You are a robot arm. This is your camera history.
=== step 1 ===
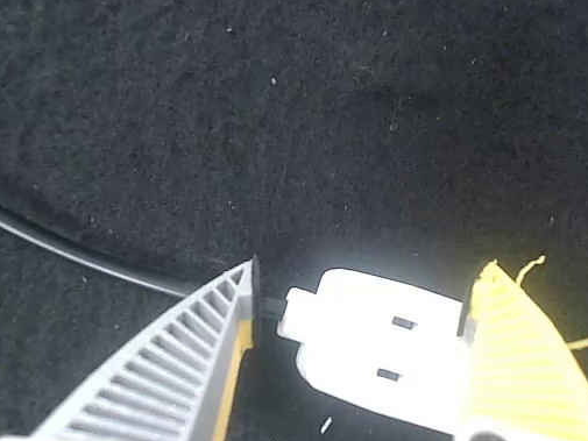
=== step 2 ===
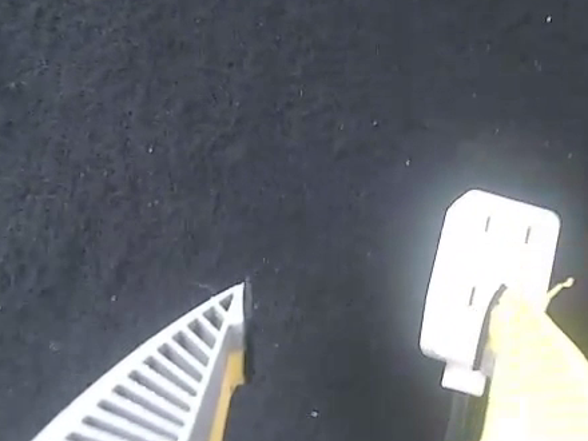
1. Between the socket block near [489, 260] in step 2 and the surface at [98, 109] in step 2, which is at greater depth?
the surface at [98, 109] in step 2
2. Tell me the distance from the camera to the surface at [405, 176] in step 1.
14.3 cm
